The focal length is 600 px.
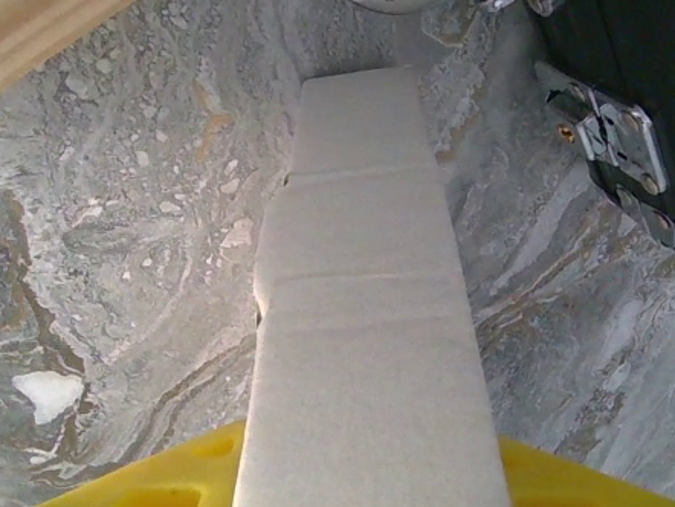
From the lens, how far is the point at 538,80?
0.563ft

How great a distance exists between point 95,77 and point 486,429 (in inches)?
4.54

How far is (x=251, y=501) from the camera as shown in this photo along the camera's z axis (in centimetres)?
6.2

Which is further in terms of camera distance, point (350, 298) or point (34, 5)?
point (34, 5)

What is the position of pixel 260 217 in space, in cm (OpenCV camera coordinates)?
(-2.2, -1.0, 17.0)

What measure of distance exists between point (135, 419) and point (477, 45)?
157 mm

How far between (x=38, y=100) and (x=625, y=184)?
0.150 meters

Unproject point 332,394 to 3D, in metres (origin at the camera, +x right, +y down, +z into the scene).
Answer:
(-0.001, 0.017, 0.072)

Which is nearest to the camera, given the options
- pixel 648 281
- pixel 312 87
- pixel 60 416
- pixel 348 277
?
pixel 348 277

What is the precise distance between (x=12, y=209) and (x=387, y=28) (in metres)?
0.104

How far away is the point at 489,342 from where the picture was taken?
0.764ft

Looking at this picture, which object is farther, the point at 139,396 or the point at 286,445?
the point at 139,396

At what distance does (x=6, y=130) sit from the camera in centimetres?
13.6

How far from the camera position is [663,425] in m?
0.317

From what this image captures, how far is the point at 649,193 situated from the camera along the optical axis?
0.149 m

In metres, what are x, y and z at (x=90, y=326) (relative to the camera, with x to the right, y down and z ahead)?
(-0.071, 0.021, 0.173)

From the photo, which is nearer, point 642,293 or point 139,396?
point 139,396

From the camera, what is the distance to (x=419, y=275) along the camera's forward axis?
87 millimetres

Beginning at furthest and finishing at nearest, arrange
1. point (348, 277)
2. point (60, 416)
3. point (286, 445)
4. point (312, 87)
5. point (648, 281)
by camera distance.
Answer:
point (648, 281) > point (60, 416) > point (312, 87) > point (348, 277) > point (286, 445)

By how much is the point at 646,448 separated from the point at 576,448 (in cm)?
5.4

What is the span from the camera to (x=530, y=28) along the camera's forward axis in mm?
161

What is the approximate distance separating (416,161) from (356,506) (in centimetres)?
6.8

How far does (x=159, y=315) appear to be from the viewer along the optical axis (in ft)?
0.585
